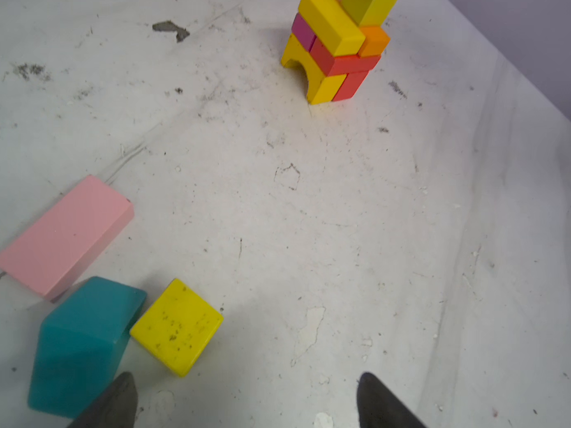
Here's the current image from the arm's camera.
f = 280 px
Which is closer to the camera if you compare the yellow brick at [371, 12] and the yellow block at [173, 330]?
the yellow block

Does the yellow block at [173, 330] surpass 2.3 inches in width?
no

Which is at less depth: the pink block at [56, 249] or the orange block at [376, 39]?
the pink block

